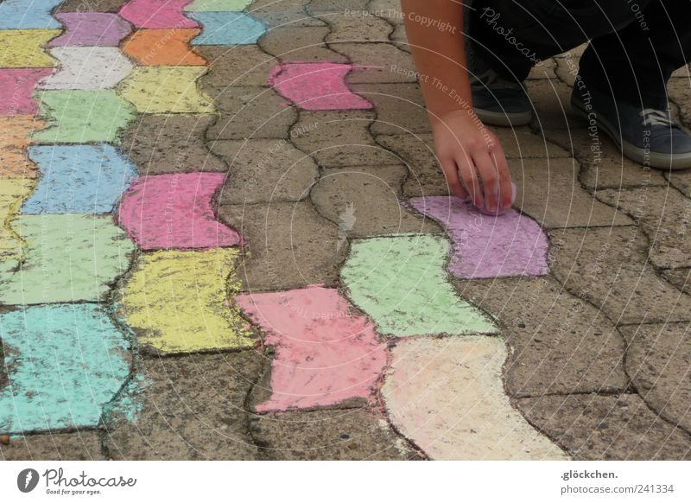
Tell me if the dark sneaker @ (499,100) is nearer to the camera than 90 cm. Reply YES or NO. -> NO
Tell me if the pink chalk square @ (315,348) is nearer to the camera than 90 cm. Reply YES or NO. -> NO
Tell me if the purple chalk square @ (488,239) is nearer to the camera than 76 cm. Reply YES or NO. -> NO
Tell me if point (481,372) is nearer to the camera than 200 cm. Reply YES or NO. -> YES
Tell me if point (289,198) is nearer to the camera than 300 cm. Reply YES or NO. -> YES
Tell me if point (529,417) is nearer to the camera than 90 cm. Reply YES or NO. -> NO
